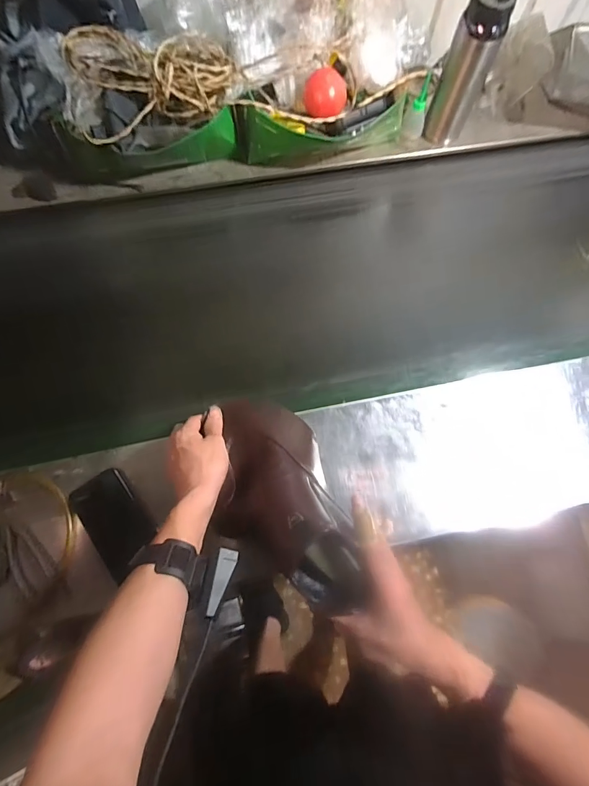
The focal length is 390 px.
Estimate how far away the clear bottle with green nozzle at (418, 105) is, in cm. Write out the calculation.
Opposite edges: (428, 72), (417, 139)
Real span: about 13.8 cm
Apparent span = sqrt((428 - 417)^2 + (139 - 72)^2) = 68 px
Distance from the camera = focal length * real span / apparent span = 390 * 13.8 / 68 = 79.1 cm
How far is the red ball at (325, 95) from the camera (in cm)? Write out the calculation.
Opposite edges: (325, 66), (325, 118)
Real span: about 9.7 cm
Apparent span = 118 - 66 = 52 px
Distance from the camera = focal length * real span / apparent span = 390 * 9.7 / 52 = 72.7 cm
